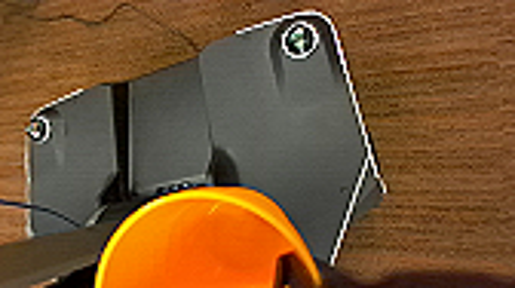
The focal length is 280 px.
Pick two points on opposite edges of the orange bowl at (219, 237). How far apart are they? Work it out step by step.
Real size ≈ 7.6 cm
Opposite edges: (111, 237), (298, 237)
Apparent size = 298 - 111 = 187 px
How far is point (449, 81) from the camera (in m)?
0.547
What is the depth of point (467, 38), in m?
0.550
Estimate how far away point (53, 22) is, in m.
0.834
